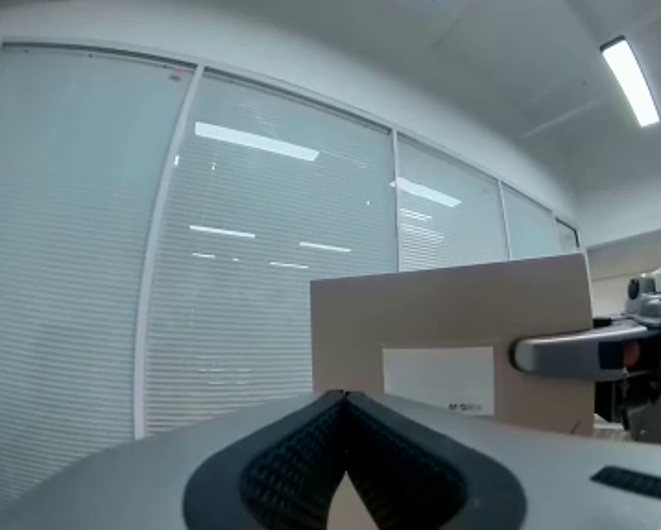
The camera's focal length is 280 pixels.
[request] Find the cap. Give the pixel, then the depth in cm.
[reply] no cap in view
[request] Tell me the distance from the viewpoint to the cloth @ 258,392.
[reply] no cloth visible
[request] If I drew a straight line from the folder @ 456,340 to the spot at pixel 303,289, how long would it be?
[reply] about 101.4 centimetres
